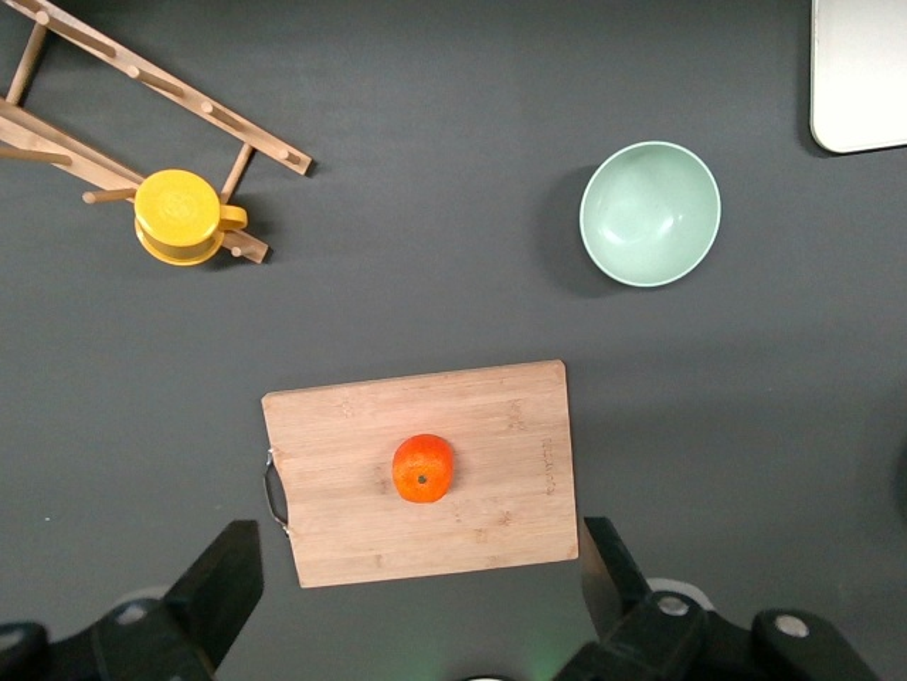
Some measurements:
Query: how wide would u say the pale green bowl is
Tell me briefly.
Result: The breadth of the pale green bowl is about 13.2 cm.
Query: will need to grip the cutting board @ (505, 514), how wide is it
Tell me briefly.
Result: The true width of the cutting board @ (505, 514) is 32.3 cm.
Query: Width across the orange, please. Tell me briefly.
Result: The span of the orange from edge to edge is 6.1 cm.
